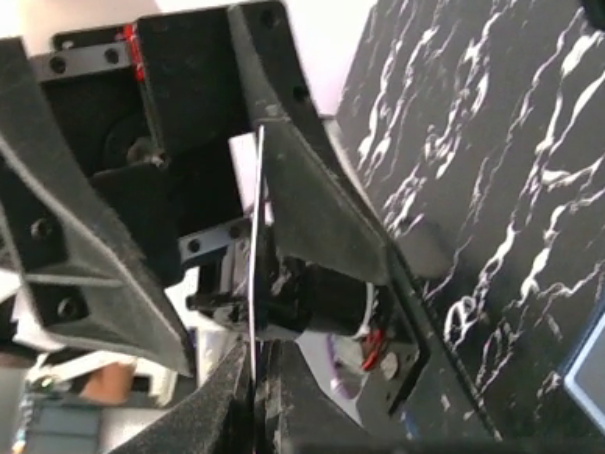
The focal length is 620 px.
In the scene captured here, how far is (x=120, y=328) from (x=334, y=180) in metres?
0.09

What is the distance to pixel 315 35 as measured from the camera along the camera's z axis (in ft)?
2.25

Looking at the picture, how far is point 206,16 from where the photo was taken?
0.773 ft

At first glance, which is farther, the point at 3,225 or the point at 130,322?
the point at 3,225

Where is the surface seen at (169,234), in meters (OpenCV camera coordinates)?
(-0.051, 0.003, 0.236)

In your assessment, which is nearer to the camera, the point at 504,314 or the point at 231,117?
the point at 231,117

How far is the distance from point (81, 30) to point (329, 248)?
0.12m

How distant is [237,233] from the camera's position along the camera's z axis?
0.26 m

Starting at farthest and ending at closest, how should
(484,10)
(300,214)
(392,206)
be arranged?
(392,206), (484,10), (300,214)

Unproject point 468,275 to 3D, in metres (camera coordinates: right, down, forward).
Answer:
(0.106, 0.031, 0.393)

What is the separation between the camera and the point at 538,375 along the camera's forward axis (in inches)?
12.34

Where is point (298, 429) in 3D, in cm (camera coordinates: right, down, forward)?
(-0.1, 2.9, 8.5)

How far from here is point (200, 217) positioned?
24.8 cm

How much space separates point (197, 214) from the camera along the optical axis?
24.7 centimetres

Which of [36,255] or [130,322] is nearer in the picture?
[130,322]

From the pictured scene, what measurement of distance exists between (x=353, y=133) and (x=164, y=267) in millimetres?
439

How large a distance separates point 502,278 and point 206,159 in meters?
0.20

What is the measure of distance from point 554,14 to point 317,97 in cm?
39.1

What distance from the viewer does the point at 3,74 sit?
190 millimetres

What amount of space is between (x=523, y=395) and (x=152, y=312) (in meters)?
0.23

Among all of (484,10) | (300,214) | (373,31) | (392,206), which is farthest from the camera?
(373,31)

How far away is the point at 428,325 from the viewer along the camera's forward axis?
433 millimetres

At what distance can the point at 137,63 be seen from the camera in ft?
0.75
